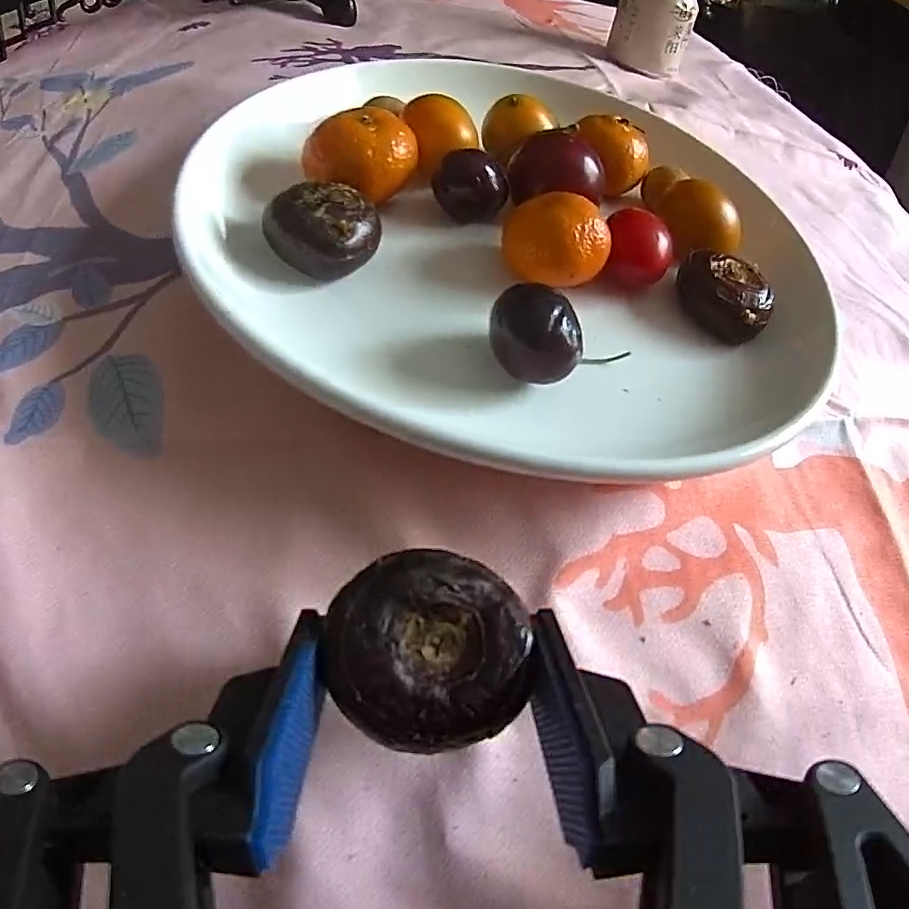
Input: Measure the white plate at pixel (x=387, y=345) to the wrinkled dark fruit at pixel (x=426, y=638), straight line.
Output: approximately 106 mm
Input: Find the distance between the white plate and the camera.
Output: approximately 189 mm
Input: Edge to edge, how wide is the wrinkled dark fruit at pixel (x=426, y=638)?
Output: approximately 39 mm
Input: which is nearer, the wrinkled dark fruit at pixel (x=426, y=638) or the drink can
Output: the wrinkled dark fruit
